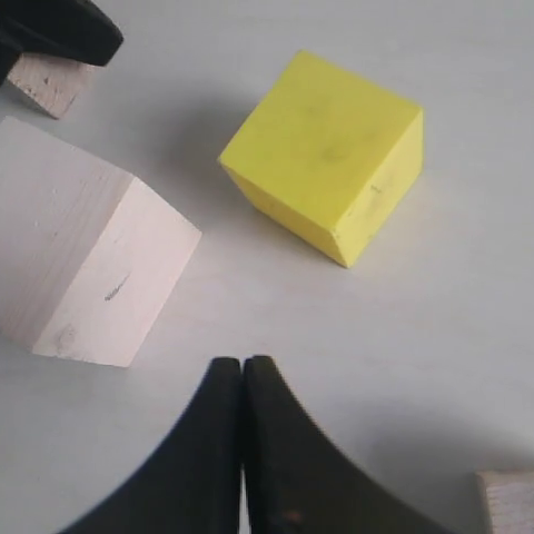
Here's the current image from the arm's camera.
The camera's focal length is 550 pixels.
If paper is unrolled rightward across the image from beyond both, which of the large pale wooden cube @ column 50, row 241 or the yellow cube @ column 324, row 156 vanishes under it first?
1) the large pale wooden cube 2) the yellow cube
1
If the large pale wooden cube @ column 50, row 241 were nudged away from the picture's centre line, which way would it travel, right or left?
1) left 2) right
1
